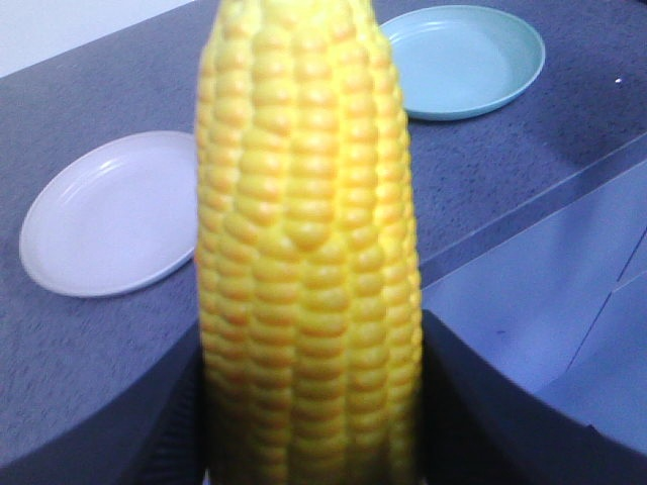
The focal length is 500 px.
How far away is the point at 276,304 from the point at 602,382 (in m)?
1.29

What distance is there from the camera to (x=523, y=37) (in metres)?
0.57

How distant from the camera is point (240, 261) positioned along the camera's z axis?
8.9cm

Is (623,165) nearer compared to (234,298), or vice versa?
(234,298)

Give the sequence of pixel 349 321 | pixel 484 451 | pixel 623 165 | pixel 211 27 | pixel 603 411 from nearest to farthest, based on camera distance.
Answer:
pixel 484 451 → pixel 349 321 → pixel 623 165 → pixel 211 27 → pixel 603 411

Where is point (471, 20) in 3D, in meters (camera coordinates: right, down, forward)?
(0.200, -0.249, 0.609)

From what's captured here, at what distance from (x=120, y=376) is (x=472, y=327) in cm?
40.1

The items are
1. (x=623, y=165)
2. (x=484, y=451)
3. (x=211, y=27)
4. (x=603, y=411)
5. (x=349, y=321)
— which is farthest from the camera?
(x=603, y=411)

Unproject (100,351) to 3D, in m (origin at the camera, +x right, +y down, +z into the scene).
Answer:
(-0.170, 0.105, 0.412)

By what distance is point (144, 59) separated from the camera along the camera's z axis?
0.70 meters

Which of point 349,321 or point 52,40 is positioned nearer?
point 349,321

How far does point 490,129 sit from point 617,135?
11.5 cm

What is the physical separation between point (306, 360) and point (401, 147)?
43mm

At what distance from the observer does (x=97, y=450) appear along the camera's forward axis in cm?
6.7

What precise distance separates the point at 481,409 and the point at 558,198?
0.45 metres

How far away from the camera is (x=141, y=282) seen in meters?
0.42

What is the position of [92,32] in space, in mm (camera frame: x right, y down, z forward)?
(-327, -291, 762)

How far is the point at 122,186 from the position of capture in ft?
1.73

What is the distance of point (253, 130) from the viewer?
0.09m

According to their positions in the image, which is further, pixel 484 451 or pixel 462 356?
pixel 462 356

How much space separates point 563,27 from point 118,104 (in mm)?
559

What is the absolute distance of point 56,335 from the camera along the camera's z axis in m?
0.43

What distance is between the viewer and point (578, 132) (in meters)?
0.49
